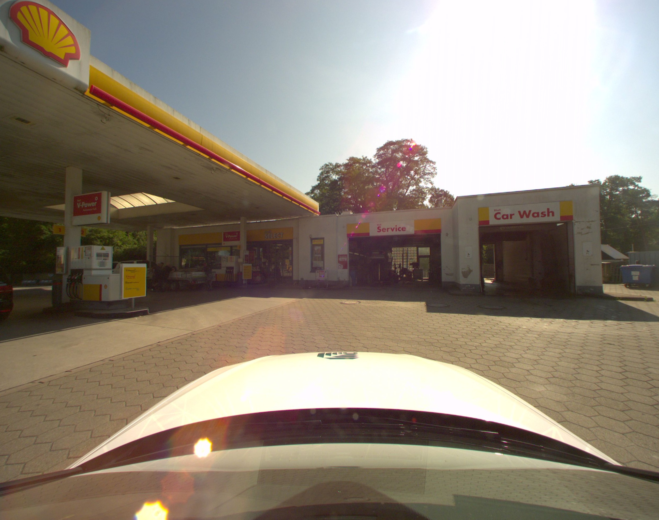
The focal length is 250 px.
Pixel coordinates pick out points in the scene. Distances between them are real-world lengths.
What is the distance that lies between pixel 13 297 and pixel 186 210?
9267mm

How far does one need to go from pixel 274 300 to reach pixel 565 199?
12.9 metres

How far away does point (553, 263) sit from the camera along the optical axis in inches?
459

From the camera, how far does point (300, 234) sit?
16261 mm

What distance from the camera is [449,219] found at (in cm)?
1375

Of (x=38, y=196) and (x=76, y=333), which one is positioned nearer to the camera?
(x=76, y=333)

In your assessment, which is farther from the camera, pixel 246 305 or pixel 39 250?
pixel 39 250

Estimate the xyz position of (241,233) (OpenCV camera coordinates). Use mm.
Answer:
(-6223, -1685, 16546)

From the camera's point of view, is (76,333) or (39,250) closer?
(76,333)

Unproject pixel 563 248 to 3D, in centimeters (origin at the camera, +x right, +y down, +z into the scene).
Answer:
(1113, -50, 1198)

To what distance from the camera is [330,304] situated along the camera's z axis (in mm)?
8998

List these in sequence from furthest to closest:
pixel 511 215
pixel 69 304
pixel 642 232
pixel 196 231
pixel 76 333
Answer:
pixel 642 232
pixel 196 231
pixel 511 215
pixel 69 304
pixel 76 333

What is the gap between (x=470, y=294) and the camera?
402 inches

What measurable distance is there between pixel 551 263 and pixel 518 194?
3798mm

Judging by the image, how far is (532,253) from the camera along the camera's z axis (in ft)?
43.0

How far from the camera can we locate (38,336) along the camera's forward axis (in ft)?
17.1

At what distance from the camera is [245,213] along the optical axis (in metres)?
15.5

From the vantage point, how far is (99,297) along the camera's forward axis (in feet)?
24.5

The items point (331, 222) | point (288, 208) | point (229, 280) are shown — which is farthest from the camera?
point (229, 280)

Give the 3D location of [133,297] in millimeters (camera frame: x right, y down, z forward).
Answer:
(-5926, 1154, 7285)

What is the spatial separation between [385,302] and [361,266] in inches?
438

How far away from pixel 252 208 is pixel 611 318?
48.6ft

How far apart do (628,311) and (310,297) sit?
10064mm
